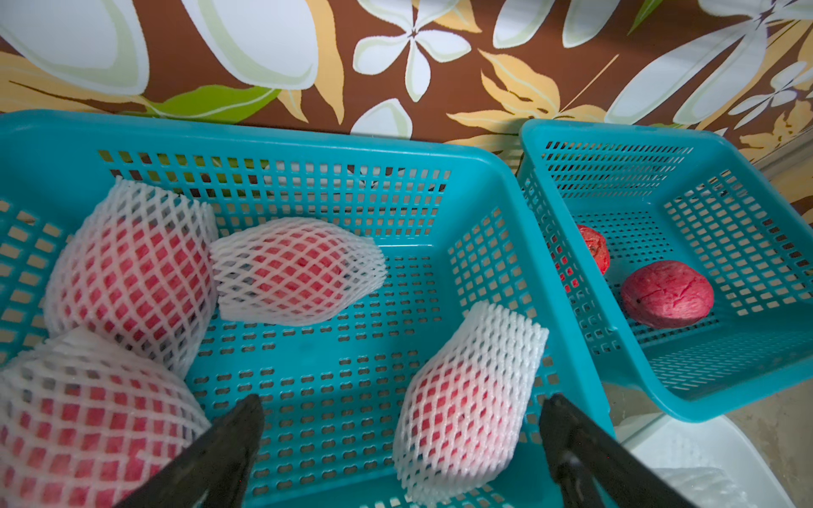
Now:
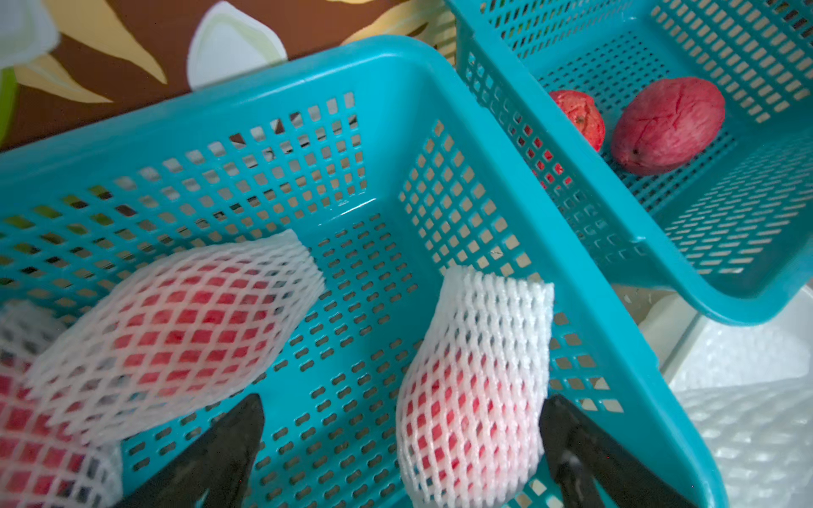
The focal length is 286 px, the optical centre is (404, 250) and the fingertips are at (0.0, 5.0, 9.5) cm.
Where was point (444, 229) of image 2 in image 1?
[478, 281]
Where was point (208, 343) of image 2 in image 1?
[305, 283]
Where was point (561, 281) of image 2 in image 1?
[555, 332]
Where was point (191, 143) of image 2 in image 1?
[333, 160]
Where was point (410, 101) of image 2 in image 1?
[482, 190]
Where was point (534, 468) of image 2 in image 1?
[506, 463]
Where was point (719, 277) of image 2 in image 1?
[672, 389]
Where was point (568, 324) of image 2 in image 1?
[553, 365]
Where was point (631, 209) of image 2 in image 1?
[615, 312]
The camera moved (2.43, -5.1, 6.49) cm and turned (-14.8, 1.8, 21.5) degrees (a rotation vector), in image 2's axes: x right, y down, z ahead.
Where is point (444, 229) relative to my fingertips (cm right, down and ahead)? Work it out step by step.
Match in image 1: (478, 281)
Lens distortion: small, but non-square pixels can throw off triangulation
Depth ~ 20.4 cm
Right of the camera = (x - centre x) * depth / focal length = (444 - 404) * 20.4 / 286 = 2.9 cm
Down from the camera = (y - centre y) * depth / focal length = (229 - 250) * 20.4 / 286 = -1.5 cm
From the fingertips = (right, down, depth) - fingertips = (2.9, -1.5, 20.4) - (0.0, 5.0, 9.5) = (2.9, -6.5, 10.9) cm
Is that point where the fingertips would close? no
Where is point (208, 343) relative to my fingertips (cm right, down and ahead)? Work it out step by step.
Match in image 1: (305, 283)
Lens distortion: small
With the camera's turn undone = (305, 283) rotated by (14.8, -1.8, -21.5) degrees = (302, 246)
Shift in y = 246 - 343 = -97 px
Pixels from centre = 246 - 250 = -4 px
Depth = (focal length * move down - pixels from centre * move ahead) / shift = (286 * (-5.1) - (-4) * 6.49) / (-97) = (-1458.6 - (-25.96)) / (-97) = -1432.64 / (-97) = 14.8 cm
Right of the camera ~ -10.2 cm
Down from the camera ~ 4.5 cm
From the fingertips = (right, down, depth) - fingertips = (-10.2, 4.5, 14.8) - (0.0, 5.0, 9.5) = (-10.2, -0.5, 5.3) cm
Is that point where the fingertips would close? no
